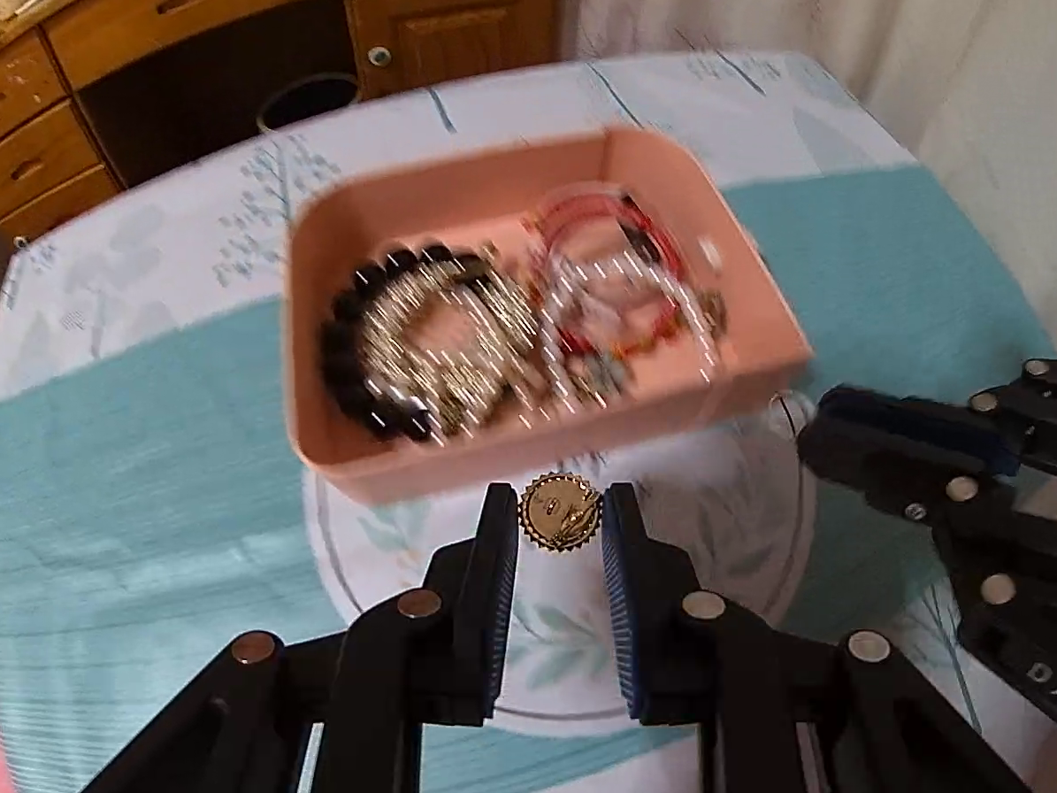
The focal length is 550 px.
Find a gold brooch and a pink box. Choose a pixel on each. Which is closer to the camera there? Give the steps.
Gold brooch: at (559, 522), depth ≈ 12.3 cm
Pink box: at (412, 464), depth ≈ 16.0 cm
Comparison: 12.3 < 16.0
Closer to the camera: gold brooch
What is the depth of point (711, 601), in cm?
8.1
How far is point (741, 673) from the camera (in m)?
0.065
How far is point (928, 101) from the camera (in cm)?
31.0
